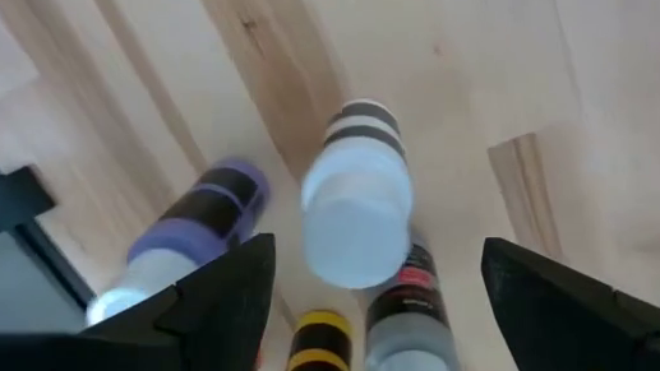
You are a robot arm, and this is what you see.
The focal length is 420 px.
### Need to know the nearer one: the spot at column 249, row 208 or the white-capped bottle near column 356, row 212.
white-capped bottle near column 356, row 212

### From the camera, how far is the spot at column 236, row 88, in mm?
190

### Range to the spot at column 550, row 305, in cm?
7.5

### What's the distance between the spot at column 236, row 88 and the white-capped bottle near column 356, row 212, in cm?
11.4

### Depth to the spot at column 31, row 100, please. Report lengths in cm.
20.2

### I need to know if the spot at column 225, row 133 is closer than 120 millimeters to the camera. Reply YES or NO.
NO.

